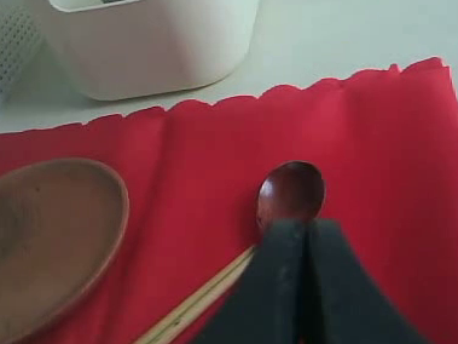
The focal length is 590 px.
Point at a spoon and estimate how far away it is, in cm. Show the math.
Position in the image: (293, 193)
Edge pixels: (257, 201), (324, 185)
Apparent span = sqrt((324 - 257)^2 + (201 - 185)^2) = 69 px
Real span: about 4.1 cm
Distance from the camera = focal length * real span / apparent span = 590 * 4.1 / 69 = 35.1 cm
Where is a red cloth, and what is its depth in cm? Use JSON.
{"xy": [383, 132], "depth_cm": 38.4}
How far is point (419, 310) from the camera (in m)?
0.28
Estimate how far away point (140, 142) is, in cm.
44.0
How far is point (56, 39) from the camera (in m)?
0.46
